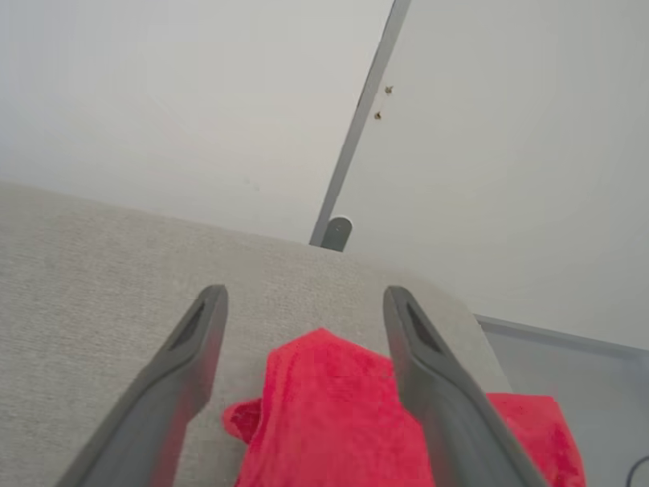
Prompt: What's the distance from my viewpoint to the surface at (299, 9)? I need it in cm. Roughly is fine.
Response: 43 cm

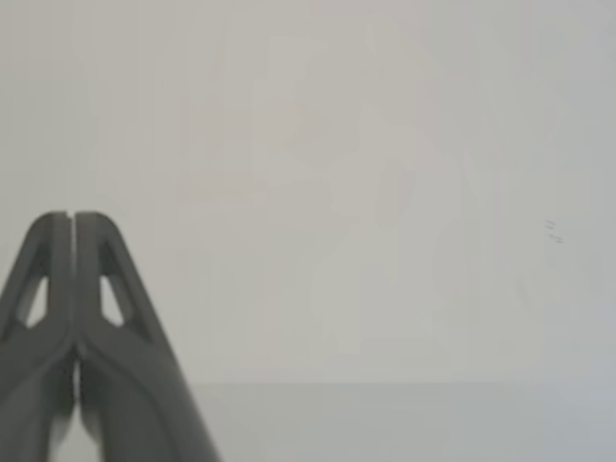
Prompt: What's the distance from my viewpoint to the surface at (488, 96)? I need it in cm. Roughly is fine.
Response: 63 cm

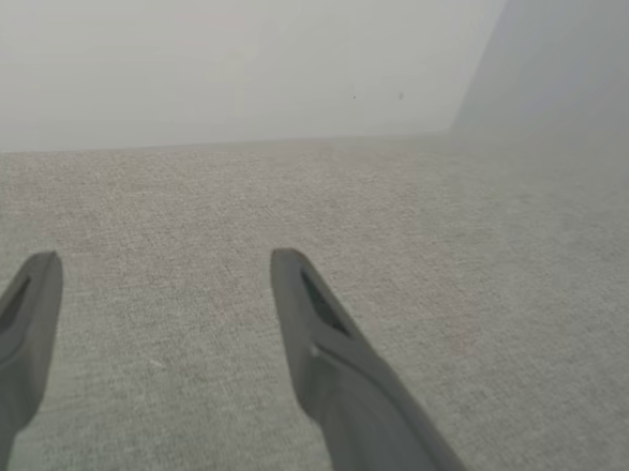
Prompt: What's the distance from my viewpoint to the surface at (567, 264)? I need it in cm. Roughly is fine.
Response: 29 cm

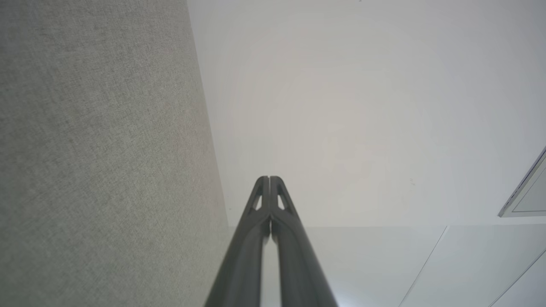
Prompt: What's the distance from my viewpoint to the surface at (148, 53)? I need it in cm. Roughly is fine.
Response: 22 cm

